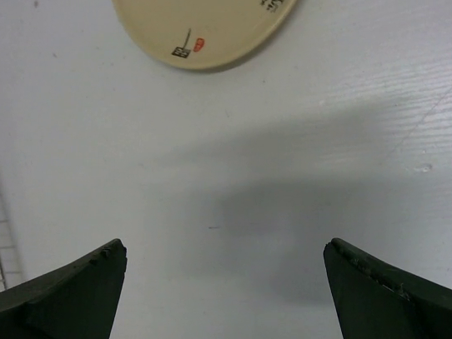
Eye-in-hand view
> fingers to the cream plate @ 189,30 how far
Approximately 162 millimetres
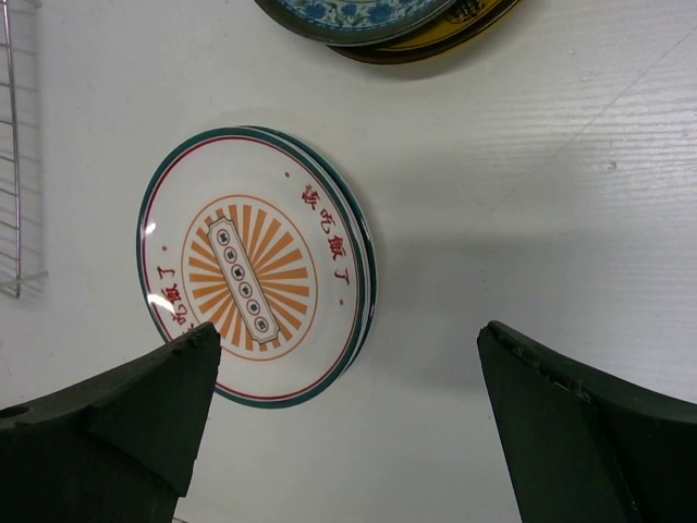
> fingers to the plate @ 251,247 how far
Approximately 144 millimetres
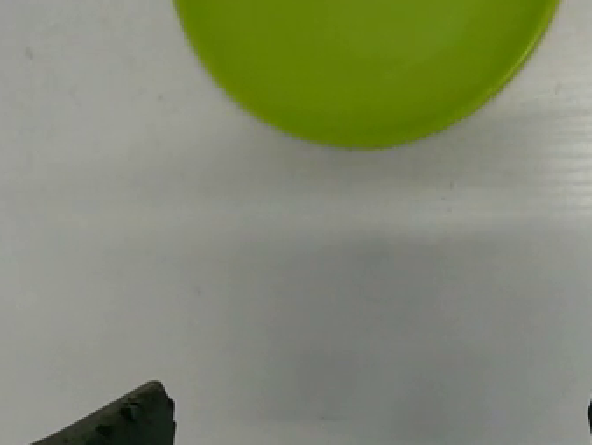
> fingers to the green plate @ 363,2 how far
Approximately 175 millimetres
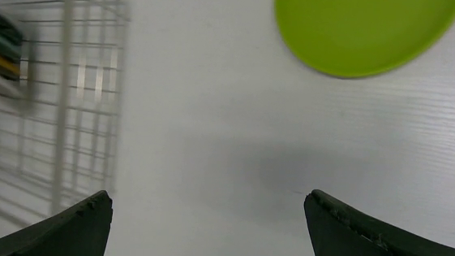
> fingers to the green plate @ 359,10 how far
Approximately 233 millimetres
